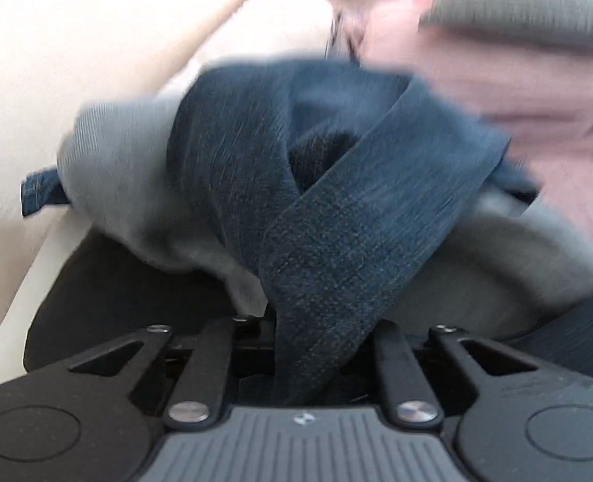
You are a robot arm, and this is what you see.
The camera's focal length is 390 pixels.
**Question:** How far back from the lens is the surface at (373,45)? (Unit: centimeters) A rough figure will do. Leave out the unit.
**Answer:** 59

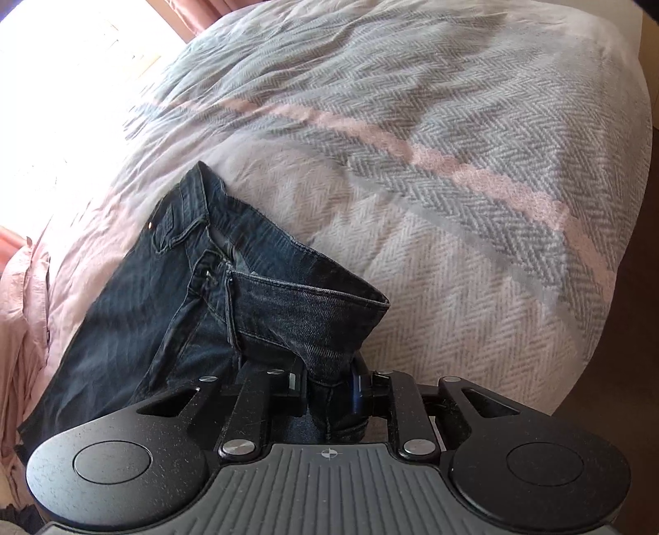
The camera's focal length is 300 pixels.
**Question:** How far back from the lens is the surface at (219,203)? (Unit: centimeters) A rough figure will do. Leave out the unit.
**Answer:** 32

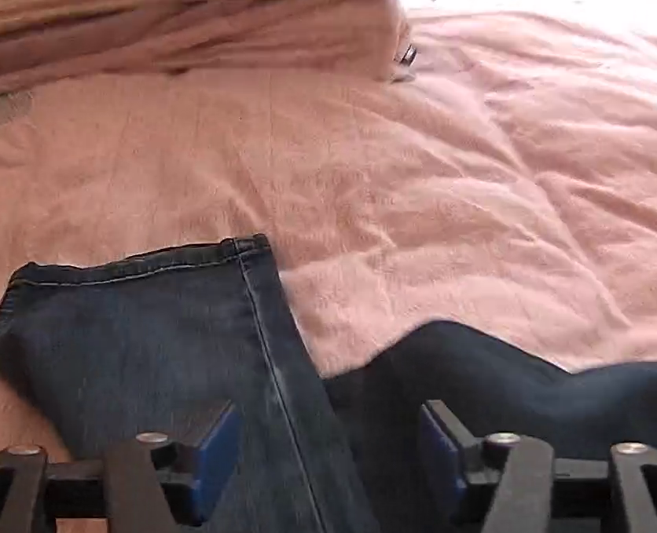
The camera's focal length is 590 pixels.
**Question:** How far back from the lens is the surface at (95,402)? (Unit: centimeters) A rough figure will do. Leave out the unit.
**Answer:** 25

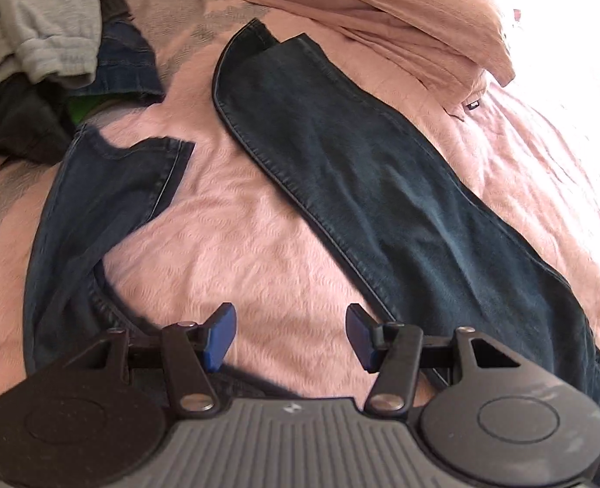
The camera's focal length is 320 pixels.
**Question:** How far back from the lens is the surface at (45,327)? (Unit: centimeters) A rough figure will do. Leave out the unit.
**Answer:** 20

